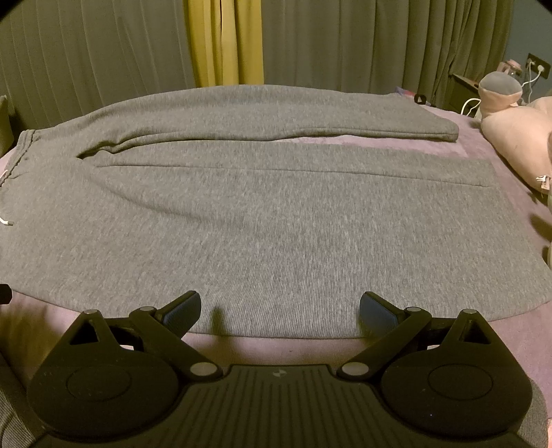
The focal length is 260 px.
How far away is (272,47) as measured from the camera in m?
0.929

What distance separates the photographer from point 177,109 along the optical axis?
0.382 meters

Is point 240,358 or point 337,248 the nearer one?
point 240,358

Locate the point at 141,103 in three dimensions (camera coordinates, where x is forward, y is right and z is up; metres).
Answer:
(0.372, -0.261, 0.248)

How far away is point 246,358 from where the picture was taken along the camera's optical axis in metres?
0.179

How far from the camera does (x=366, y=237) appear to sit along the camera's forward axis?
24.9 centimetres

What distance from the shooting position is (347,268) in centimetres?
23.0

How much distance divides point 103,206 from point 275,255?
0.244 m

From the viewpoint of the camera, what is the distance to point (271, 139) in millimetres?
366

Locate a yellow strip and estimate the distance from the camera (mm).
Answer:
(224, 42), 854 mm

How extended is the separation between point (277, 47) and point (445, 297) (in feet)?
3.926

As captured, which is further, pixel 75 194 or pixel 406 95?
pixel 406 95

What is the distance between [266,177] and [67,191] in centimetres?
31.8

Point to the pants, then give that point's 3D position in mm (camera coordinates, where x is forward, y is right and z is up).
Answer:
(276,234), at (257, -6, 2)

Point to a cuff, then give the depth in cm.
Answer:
(445, 132), 37.6 cm

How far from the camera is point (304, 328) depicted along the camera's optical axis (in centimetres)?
19.4

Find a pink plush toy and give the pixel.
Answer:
(514, 137)

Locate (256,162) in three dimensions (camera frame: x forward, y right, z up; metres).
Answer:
(0.331, -0.035, 0.100)

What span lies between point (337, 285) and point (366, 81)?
4.102 feet

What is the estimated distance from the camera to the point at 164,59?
872 mm
